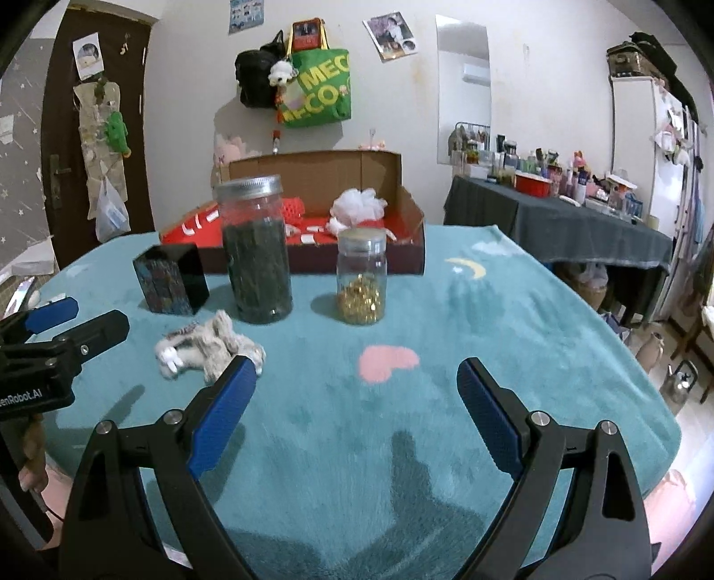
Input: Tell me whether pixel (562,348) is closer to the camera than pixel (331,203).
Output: Yep.
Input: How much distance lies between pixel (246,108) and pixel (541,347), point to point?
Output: Approx. 152.9 cm.
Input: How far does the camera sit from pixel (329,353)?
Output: Approx. 20.5 cm.
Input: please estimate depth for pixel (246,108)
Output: Approx. 113.7 cm.
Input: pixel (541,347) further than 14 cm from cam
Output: Yep.
